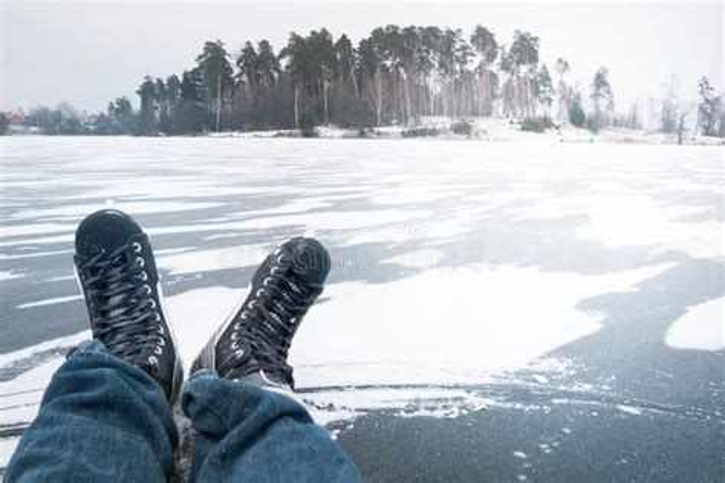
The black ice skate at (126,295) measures 0.091 meters across.
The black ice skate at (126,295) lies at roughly 0.763 meters from the camera.
